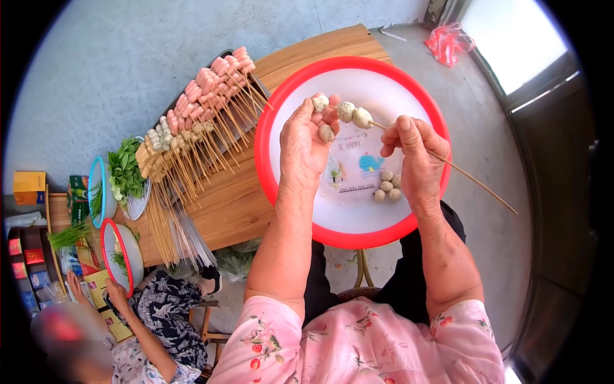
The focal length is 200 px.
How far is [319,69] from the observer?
1.146 feet

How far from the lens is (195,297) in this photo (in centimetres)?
60.7

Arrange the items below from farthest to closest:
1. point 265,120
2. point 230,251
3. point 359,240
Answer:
1. point 230,251
2. point 265,120
3. point 359,240

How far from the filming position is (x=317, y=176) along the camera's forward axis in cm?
27.3

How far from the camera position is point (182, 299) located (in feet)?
1.731

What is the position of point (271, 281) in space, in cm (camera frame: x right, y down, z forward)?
(-4.4, 12.9, 25.7)

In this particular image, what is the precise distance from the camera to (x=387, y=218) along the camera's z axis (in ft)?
1.286

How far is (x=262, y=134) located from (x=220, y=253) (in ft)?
2.019

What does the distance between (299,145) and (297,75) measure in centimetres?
19.8

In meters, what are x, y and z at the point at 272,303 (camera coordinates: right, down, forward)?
(-0.042, 0.157, 0.239)

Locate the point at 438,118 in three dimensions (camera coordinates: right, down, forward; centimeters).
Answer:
(25.9, -13.9, 29.2)

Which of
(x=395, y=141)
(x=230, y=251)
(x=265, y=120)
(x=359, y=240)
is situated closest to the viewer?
(x=395, y=141)

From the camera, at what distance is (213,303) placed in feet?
2.818

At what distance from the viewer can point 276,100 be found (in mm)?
363

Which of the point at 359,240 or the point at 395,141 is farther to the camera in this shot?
the point at 359,240

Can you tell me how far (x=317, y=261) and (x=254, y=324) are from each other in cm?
20.1

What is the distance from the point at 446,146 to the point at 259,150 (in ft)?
1.026

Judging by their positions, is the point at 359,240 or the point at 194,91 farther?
the point at 194,91

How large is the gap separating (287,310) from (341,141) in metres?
0.369

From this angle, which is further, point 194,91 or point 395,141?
point 194,91

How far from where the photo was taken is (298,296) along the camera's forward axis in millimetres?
273

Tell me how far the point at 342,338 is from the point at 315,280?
0.462 ft

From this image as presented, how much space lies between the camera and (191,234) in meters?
0.545
